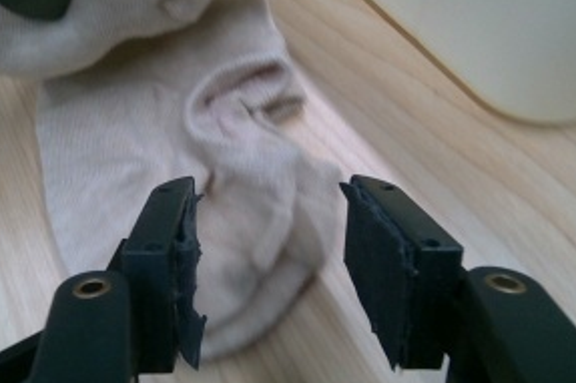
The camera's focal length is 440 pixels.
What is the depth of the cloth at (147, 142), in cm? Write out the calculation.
Actual size ~ 8.3 cm
Opposite edges: (45, 185), (295, 83)
Size in the image = sqrt((295 - 45)**2 + (185 - 83)**2) = 270 px
Distance from the camera = focal length * actual size / size in the image = 440 * 8.3 / 270 = 13.5 cm
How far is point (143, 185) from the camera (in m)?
0.121
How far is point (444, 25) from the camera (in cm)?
13.9
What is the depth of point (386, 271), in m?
0.076
